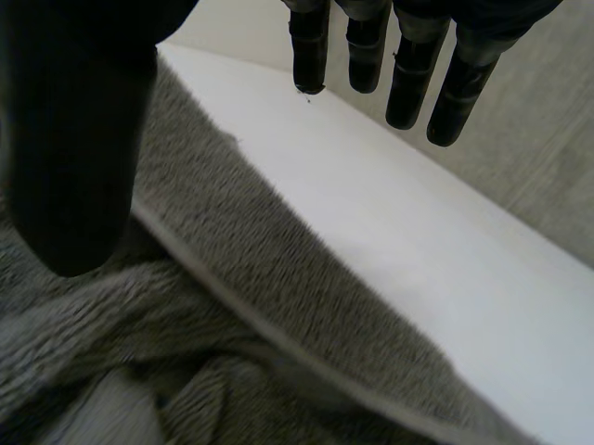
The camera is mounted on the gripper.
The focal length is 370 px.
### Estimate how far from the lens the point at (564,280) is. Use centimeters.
43.7 cm

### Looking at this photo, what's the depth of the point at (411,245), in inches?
14.4 in

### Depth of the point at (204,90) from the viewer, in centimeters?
53.3 cm

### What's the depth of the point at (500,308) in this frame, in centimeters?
32.8 cm

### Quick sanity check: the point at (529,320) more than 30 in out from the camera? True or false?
false

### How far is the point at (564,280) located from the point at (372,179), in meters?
0.260 m

